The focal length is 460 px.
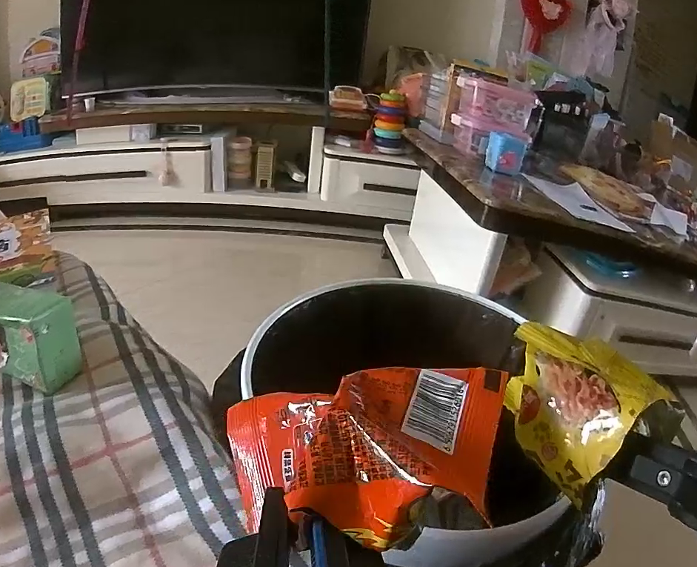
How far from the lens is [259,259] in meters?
1.513

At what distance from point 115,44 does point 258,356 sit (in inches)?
69.85

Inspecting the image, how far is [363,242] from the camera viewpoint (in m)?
1.725

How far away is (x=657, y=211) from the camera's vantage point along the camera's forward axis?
1.072 meters

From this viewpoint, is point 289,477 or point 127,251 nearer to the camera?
point 289,477

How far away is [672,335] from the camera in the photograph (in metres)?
1.075

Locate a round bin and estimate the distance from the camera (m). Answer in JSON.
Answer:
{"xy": [292, 327], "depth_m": 0.282}

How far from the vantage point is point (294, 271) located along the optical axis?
57.77 inches

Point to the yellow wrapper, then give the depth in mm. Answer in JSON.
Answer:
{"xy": [573, 402], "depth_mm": 128}

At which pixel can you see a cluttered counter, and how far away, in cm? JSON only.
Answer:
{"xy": [588, 187], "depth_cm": 107.5}

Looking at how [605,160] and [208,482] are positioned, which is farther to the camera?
[605,160]

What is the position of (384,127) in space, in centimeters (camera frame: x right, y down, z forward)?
(13.9, -57.1, 159.7)

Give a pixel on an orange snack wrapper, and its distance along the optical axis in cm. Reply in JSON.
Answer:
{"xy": [366, 446], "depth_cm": 10.5}

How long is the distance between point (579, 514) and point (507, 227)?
0.728 meters

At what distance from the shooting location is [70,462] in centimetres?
17.6

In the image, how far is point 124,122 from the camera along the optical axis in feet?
4.910

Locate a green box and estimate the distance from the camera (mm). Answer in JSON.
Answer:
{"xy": [32, 335], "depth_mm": 198}

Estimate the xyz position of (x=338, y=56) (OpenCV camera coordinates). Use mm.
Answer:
(-16, -858, 1565)

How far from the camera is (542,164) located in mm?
1211

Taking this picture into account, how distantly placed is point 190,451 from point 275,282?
3.990ft

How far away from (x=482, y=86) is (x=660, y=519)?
1098 millimetres

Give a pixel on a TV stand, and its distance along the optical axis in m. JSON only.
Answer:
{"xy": [144, 164], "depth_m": 1.547}

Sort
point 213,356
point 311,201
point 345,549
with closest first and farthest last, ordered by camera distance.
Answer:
point 345,549
point 213,356
point 311,201
